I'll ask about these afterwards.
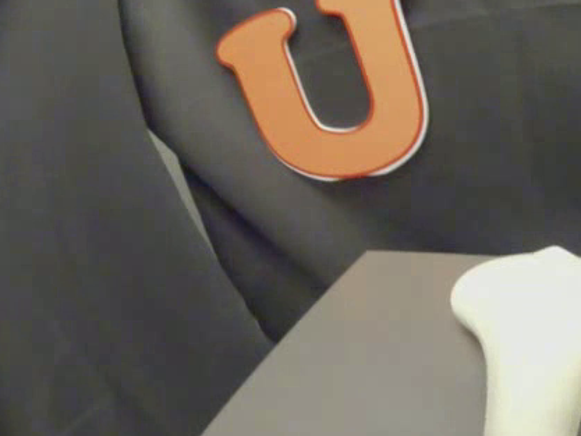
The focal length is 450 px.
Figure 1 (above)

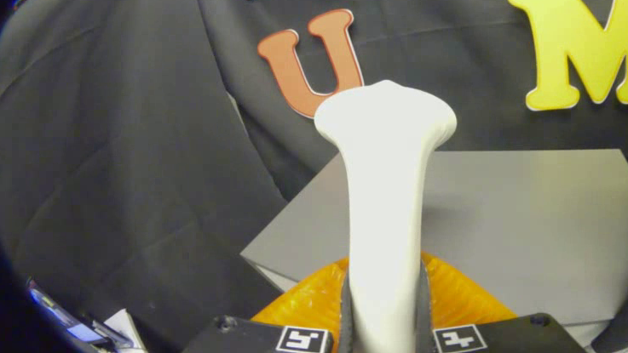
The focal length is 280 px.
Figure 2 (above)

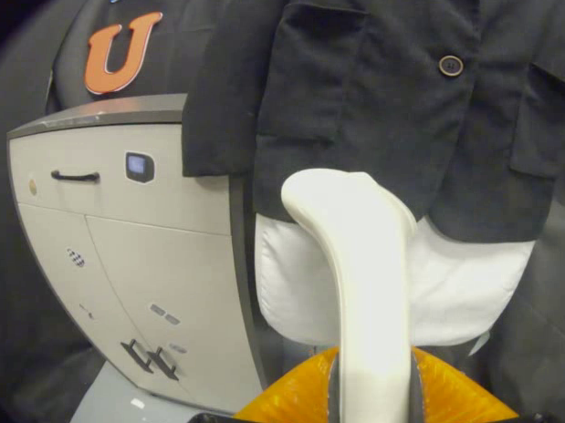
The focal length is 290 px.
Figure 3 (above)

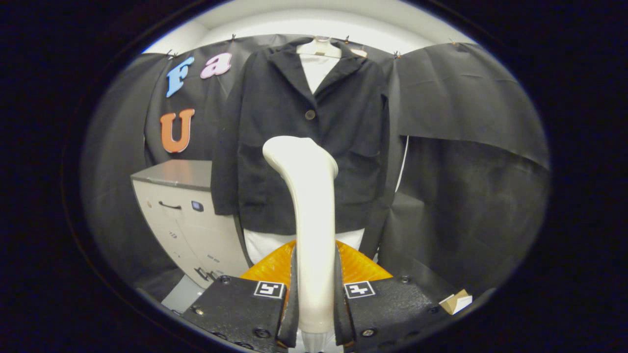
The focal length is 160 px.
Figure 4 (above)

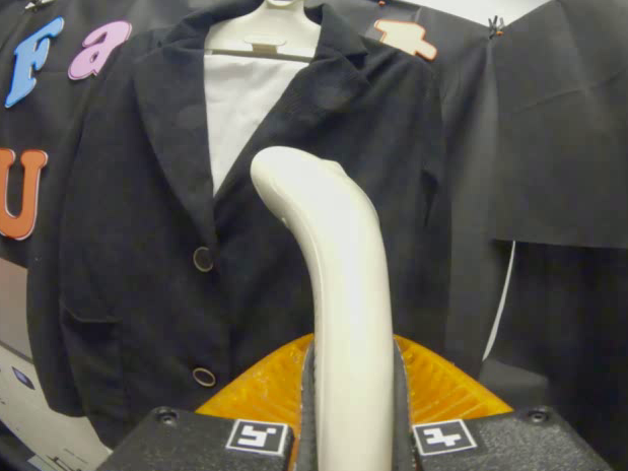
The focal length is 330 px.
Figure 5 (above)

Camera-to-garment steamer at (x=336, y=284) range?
0.118 meters.
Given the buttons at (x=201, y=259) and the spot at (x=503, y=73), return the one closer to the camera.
The buttons at (x=201, y=259).
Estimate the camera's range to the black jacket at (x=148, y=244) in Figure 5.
0.259 meters.
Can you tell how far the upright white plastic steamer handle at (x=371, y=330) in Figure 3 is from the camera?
0.102 meters.
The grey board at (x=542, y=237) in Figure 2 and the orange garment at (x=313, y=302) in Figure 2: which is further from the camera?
The grey board.
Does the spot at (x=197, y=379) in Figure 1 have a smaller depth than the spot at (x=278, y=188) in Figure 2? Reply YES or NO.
YES.
